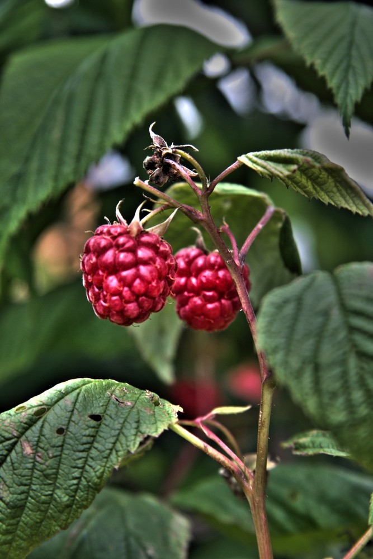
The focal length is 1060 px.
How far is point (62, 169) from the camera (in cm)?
29.6
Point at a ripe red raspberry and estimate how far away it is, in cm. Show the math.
Location: (127, 272)
Opposite edges: (123, 219), (132, 323)
Span in pixels = √((132 - 123)² + (323 - 219)²) = 104 px
True span ≈ 2.0 cm
Distance = focal length × true span / span in pixels = 1060 × 2.0 / 104 = 20.4 cm
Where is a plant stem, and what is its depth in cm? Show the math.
Location: (208, 450)
Opposite edges: (171, 424), (242, 475)
Span in pixels = √((242 - 171)² + (475 - 424)²) = 87 px
True span ≈ 1.5 cm
Distance = focal length × true span / span in pixels = 1060 × 1.5 / 87 = 18.3 cm
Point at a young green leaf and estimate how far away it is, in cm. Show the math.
Location: (241, 222)
Opposite edges: (173, 185), (300, 271)
Span in pixels = √((300 - 173)² + (271 - 185)²) = 153 px
True span ≈ 3.3 cm
Distance = focal length × true span / span in pixels = 1060 × 3.3 / 153 = 22.9 cm
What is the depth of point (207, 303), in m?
0.21
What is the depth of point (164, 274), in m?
0.20
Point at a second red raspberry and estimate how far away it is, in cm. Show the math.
Location: (205, 289)
Opposite edges: (190, 248), (218, 328)
Span in pixels = √((218 - 190)² + (328 - 248)²) = 85 px
True span ≈ 1.8 cm
Distance = focal length × true span / span in pixels = 1060 × 1.8 / 85 = 22.4 cm
